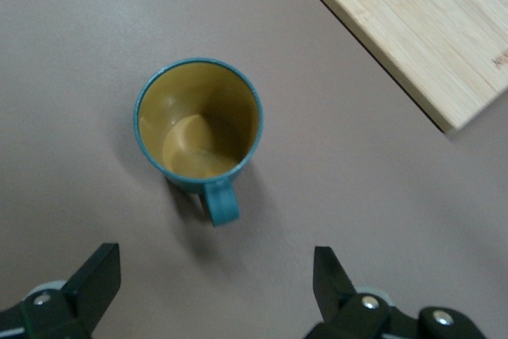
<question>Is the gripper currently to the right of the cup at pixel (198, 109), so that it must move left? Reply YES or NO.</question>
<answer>YES.</answer>
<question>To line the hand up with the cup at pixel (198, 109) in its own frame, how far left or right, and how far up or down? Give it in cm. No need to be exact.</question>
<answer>Move the gripper 3 cm left and 8 cm up.</answer>
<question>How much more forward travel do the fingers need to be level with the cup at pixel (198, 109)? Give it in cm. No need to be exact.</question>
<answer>Estimated 14 cm.</answer>
